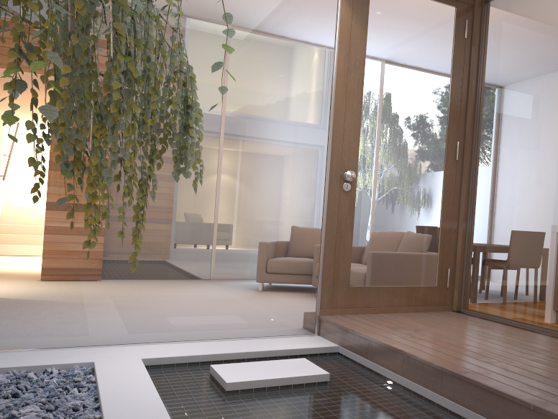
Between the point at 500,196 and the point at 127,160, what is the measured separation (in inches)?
125

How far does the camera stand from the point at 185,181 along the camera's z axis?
160 inches

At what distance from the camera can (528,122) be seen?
393cm

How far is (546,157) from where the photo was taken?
12.2 feet

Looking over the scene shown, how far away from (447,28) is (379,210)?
150 centimetres

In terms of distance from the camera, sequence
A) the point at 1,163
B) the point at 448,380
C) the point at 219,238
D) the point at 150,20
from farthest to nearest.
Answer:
the point at 219,238 > the point at 1,163 > the point at 448,380 > the point at 150,20

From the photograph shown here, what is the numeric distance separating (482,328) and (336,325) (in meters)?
0.95

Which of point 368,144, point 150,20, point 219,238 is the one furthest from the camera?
point 368,144

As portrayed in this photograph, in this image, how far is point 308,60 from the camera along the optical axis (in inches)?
168

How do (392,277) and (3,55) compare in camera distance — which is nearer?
(3,55)

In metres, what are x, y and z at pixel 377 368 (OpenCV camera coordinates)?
(0.54, 0.88, 3.34)

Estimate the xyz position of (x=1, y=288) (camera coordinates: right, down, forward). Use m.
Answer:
(-1.37, 0.43, 3.82)

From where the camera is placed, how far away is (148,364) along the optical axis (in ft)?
11.9

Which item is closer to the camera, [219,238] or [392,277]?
[219,238]

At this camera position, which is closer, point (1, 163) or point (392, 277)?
point (1, 163)

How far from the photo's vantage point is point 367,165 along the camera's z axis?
14.4 feet

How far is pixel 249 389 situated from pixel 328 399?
41cm

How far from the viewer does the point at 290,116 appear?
13.9 feet

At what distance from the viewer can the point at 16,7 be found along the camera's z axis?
3.85m

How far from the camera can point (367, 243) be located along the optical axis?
4.38m

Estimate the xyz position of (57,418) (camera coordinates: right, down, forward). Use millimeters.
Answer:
(-780, 797, 2656)

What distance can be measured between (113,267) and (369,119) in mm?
1845

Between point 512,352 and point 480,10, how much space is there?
9.35 feet
